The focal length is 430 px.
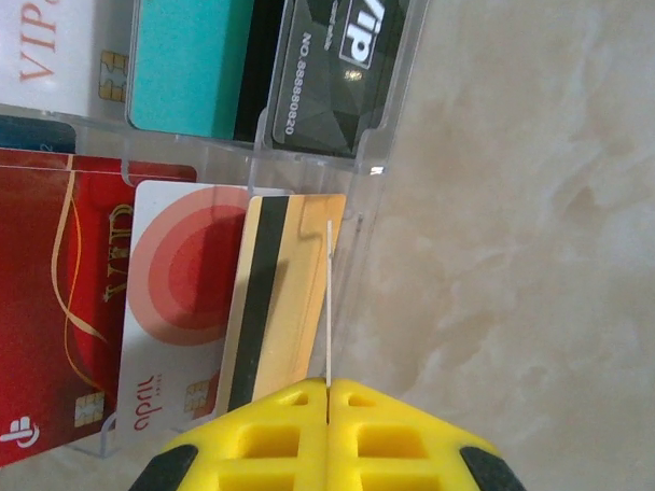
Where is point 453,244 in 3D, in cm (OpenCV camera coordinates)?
(4.8, 0.0, 16.1)

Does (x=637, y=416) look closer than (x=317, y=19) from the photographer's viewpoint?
No

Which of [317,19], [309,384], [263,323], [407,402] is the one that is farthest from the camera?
[407,402]

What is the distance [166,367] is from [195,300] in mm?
23

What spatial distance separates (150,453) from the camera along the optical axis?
22.4 cm

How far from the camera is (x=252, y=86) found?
12.3 centimetres

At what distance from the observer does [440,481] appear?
0.186ft

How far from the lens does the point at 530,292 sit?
0.515 ft

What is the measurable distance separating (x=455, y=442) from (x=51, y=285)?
10.5 cm

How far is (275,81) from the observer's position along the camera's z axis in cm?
11.5

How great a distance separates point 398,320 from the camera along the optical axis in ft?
0.567

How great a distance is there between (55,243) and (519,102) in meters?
0.150

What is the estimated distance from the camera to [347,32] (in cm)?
12.5

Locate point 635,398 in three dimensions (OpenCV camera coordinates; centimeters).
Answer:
(11.4, 5.7, 15.5)

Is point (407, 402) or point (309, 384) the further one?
point (407, 402)

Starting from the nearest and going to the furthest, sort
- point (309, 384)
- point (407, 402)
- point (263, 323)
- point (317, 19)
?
point (309, 384), point (317, 19), point (263, 323), point (407, 402)

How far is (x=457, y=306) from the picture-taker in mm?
165

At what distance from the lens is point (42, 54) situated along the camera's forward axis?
9.2 cm

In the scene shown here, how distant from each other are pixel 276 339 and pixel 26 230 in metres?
0.083

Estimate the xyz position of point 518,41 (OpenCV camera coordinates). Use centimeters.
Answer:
(6.4, -6.9, 14.2)

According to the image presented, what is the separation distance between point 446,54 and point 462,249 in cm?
7.0

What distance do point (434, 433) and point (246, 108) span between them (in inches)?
3.94

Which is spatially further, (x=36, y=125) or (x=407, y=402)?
(x=407, y=402)
